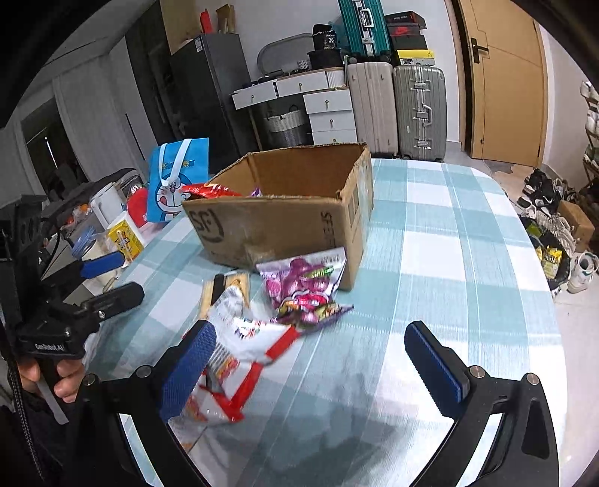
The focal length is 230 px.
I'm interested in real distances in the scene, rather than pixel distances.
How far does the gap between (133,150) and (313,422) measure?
373.7 centimetres

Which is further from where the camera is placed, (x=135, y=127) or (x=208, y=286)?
(x=135, y=127)

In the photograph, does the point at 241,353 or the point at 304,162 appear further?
the point at 304,162

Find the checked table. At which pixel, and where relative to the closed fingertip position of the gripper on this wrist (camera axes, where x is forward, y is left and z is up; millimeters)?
(467, 240), offset (121, -206, 62)

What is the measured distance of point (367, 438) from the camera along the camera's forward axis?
130 millimetres

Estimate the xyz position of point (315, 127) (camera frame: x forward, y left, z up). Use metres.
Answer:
(1.595, -0.044, 1.039)

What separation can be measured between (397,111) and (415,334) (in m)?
1.668

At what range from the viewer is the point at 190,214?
0.820 ft

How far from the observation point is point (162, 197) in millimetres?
578

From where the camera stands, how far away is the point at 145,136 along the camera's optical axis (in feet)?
7.042

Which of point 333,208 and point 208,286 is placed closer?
point 333,208

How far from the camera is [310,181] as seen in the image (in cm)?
33.2

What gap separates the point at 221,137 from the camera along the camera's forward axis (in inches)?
72.75

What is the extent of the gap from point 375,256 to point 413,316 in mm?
91

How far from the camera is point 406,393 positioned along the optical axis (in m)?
0.148

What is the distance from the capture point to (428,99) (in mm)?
1077

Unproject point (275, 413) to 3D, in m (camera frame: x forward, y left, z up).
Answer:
(0.158, 0.029, -0.126)

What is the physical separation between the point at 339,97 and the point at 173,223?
4.884ft
